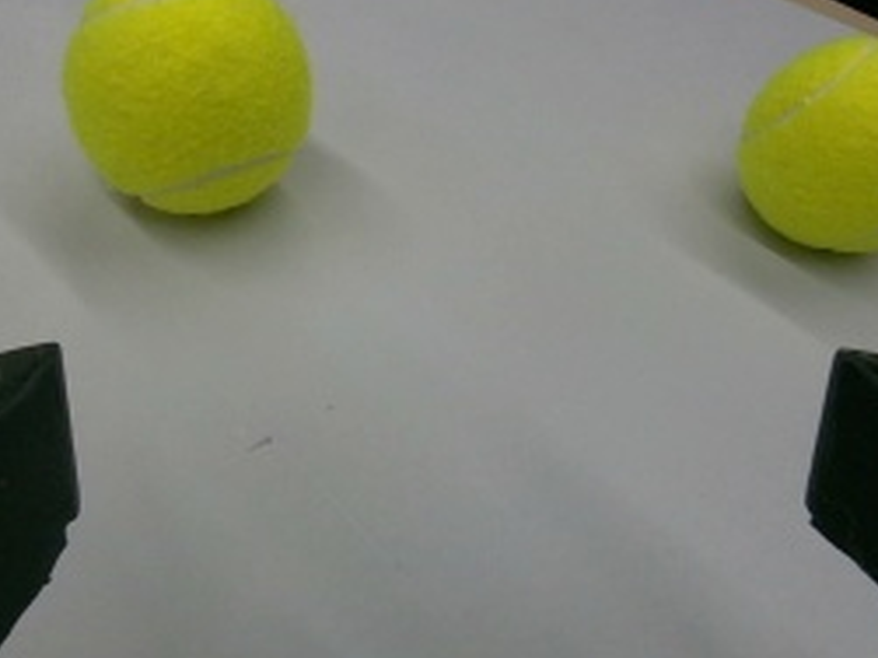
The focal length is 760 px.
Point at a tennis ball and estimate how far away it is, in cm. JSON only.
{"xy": [865, 141], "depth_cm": 21.1}
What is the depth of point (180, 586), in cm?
15.4
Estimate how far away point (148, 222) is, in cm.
22.3
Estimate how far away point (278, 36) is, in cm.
19.1
